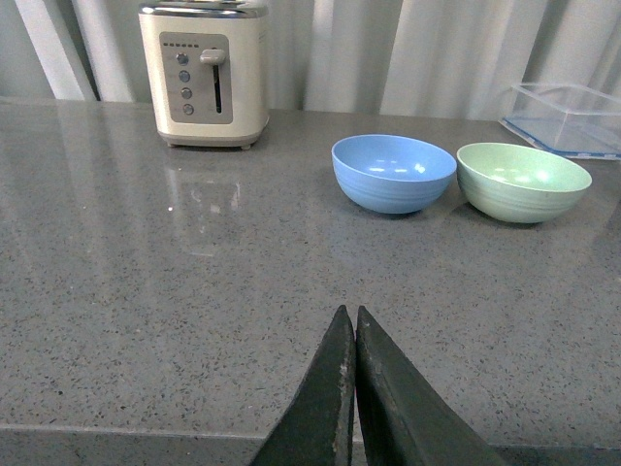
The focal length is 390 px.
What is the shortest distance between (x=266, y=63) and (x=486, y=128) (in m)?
0.446

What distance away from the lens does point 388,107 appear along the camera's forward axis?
2.539 feet

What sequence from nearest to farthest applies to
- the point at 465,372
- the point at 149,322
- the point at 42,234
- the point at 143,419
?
the point at 143,419
the point at 465,372
the point at 149,322
the point at 42,234

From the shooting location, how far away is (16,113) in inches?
26.73

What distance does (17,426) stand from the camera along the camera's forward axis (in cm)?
20.8

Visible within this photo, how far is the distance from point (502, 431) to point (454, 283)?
13.3 cm

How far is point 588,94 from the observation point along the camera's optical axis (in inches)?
28.95

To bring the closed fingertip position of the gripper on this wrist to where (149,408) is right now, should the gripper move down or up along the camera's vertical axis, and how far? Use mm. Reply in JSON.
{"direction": "down", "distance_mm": 75}

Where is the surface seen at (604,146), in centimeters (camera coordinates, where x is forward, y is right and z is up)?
(62.4, 48.0, 15.1)

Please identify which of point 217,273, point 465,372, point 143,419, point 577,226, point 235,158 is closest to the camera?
point 143,419

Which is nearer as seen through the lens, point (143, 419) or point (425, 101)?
point (143, 419)

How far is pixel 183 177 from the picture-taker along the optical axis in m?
0.484

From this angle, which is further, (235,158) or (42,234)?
(235,158)

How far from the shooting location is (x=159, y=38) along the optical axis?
468 millimetres

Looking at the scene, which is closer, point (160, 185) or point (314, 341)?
point (314, 341)

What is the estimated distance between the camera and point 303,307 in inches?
11.67

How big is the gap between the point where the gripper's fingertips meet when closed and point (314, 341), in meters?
0.173

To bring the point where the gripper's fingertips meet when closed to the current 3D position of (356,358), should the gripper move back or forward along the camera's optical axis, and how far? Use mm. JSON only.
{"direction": "back", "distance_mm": 17}

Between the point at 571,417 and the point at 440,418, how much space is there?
8.91 inches

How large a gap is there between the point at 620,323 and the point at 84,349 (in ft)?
1.289

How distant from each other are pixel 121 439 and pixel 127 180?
0.338 metres

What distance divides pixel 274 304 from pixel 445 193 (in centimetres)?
28.7

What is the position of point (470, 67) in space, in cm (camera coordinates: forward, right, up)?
(74.3, 30.9, 33.1)

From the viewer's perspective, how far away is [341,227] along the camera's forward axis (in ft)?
1.308

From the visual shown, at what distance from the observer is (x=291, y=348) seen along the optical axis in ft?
0.859

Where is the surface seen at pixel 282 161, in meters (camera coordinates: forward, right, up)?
(0.539, -0.038, 0.107)

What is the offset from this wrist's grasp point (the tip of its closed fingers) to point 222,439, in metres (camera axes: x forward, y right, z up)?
(0.107, -0.056, -0.087)
